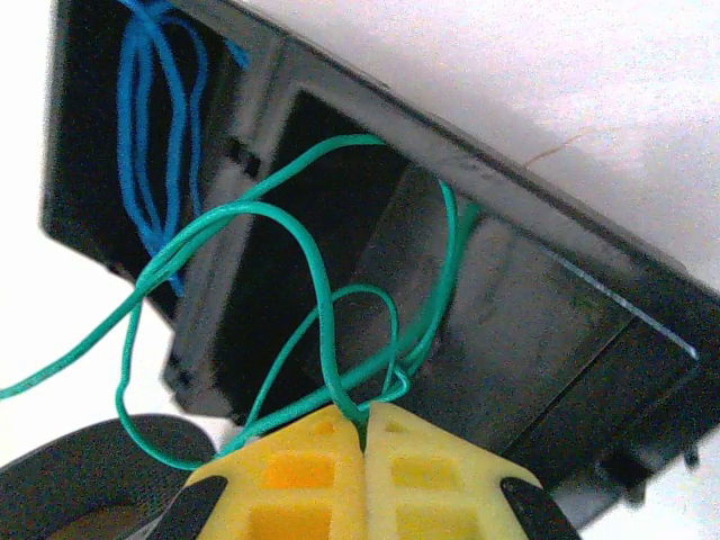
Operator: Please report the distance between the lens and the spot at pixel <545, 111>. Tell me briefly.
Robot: 15 centimeters from the camera.
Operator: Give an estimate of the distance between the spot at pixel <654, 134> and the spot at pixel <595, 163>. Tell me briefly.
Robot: Around 2 centimeters, point to point.
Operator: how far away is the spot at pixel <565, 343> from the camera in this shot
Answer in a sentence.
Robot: It's 16 centimeters away.
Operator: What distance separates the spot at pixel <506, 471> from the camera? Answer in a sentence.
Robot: It's 6 centimeters away.
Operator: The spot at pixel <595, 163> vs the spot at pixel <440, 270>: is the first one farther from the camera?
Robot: no
